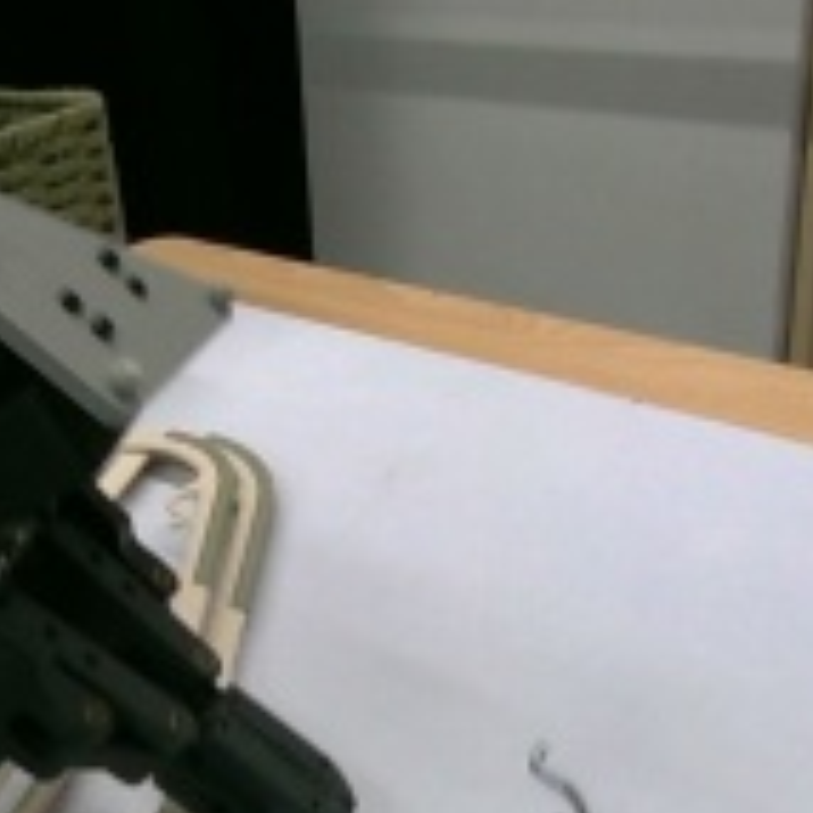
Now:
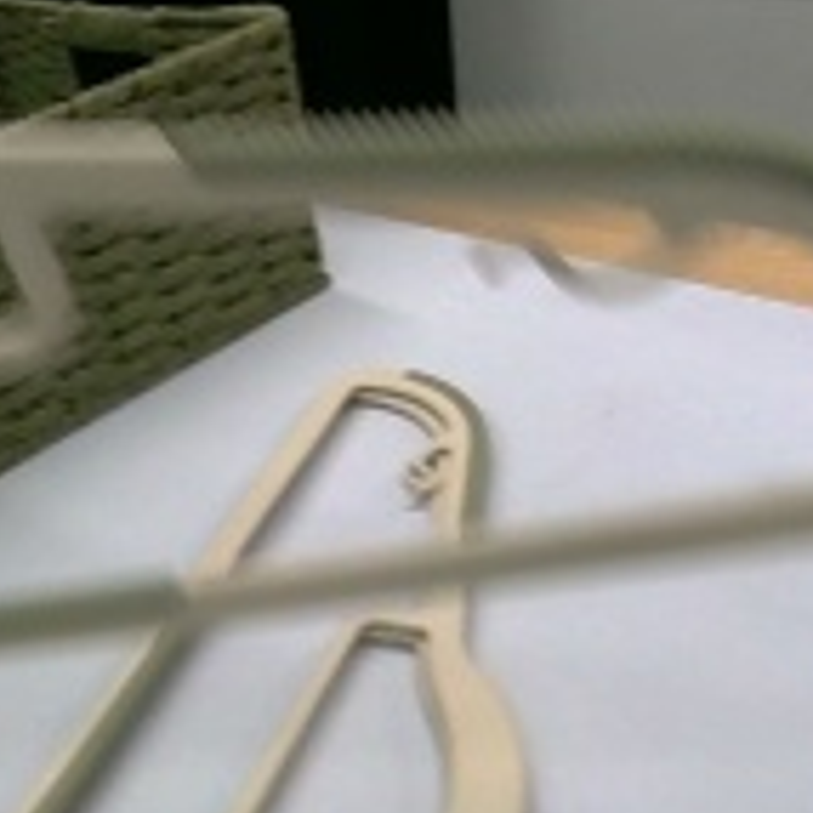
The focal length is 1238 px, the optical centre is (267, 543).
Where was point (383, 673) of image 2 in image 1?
hidden
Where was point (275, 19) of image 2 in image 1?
[92, 104]
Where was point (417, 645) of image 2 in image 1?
hidden
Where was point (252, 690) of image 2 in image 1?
hidden
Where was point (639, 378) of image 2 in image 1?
[420, 445]
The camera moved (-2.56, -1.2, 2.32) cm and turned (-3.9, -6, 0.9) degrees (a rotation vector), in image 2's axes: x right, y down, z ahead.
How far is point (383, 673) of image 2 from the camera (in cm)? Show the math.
Match in image 1: hidden, so can't triangulate
Depth by eye ≈ 34.9 cm
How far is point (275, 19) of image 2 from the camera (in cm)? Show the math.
Match in image 1: (92, 104)
Lens distortion: small
Without the rotation = (92, 104) rotated by (3.9, 6, -0.9) degrees = (212, 13)
Disparity in x = 212 − 275 = -63 px
Pixels from centre = 212 − 267 = -55 px
Depth = (focal length × move right − pixels from centre × move ahead) / disparity = (1238 × (-2.56) − (-55) × 2.32) / (-63) = (-3169.28 − (-127.6)) / (-63) = -3041.68 / (-63) = 48.3 cm
